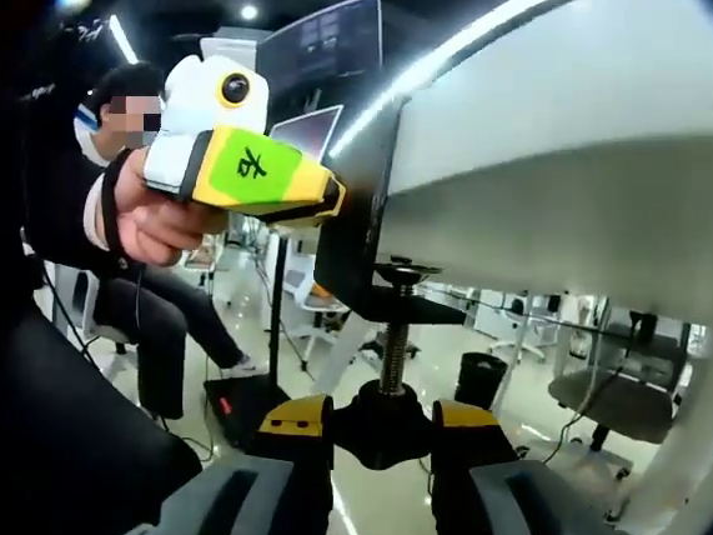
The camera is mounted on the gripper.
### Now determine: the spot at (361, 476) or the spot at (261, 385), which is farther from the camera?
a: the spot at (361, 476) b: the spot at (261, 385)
b

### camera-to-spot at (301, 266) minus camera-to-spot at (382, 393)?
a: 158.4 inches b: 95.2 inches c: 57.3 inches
c

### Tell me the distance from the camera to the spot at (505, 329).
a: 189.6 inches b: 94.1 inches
b

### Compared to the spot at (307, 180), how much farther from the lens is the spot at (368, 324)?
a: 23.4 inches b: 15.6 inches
a

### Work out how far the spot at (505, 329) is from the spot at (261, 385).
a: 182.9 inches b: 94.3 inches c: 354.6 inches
b

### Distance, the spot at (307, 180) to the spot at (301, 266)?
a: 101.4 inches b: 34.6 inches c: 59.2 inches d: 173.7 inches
c

